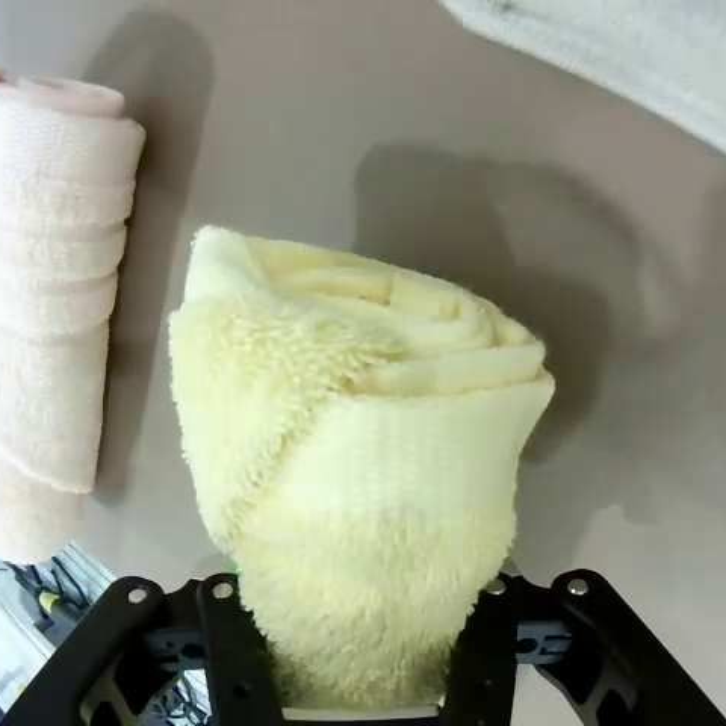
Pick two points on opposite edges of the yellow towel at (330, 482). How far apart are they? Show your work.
True size: about 6.7 cm
Edge pixels: (183, 441), (513, 533)
Size in the image = sqrt((513 - 183)^2 + (533 - 441)^2) = 343 px
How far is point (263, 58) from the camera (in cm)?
15.2
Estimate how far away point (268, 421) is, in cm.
8.8
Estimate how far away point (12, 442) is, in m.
0.182
